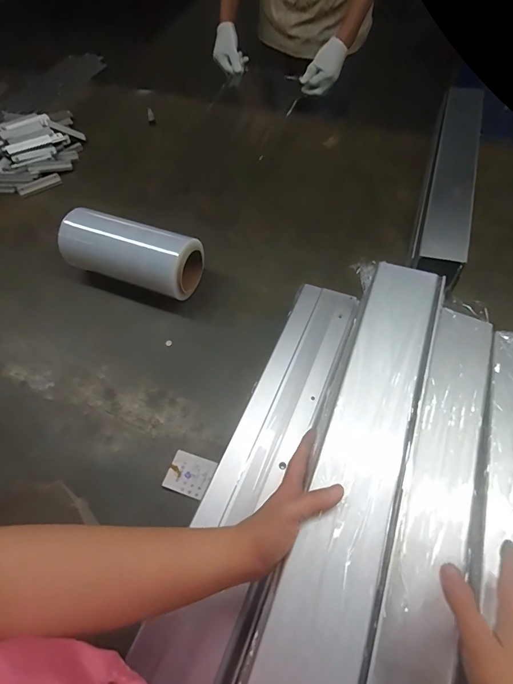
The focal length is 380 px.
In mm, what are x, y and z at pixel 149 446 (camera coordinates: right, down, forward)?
(-161, 158, 566)

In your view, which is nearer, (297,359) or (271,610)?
(271,610)

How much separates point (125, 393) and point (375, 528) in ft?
1.455

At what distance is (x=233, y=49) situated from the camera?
100.9 cm

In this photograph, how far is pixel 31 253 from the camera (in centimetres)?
81.7

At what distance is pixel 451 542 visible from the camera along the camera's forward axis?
1.281ft

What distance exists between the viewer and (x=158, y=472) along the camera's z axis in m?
0.541

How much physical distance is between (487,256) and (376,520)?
624 millimetres

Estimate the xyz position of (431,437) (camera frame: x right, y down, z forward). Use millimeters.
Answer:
(211, 115, 453)

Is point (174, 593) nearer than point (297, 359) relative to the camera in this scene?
Yes

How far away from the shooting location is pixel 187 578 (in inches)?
11.71

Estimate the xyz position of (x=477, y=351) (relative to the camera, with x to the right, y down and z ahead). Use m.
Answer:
(0.304, 0.013, 0.515)

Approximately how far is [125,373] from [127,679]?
0.444 metres

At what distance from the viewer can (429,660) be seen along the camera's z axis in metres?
0.345

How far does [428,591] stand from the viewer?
36.4 centimetres

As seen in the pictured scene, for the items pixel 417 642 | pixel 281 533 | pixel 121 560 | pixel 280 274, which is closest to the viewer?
pixel 121 560

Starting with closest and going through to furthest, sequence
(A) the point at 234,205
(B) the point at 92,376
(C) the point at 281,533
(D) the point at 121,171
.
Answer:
(C) the point at 281,533, (B) the point at 92,376, (A) the point at 234,205, (D) the point at 121,171

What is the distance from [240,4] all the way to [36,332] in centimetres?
104.0

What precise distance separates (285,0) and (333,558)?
126.7cm

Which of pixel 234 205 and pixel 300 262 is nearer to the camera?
pixel 300 262

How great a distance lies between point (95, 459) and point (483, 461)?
524 millimetres

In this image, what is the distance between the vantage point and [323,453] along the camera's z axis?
36.3 centimetres

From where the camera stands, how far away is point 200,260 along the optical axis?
0.695 metres
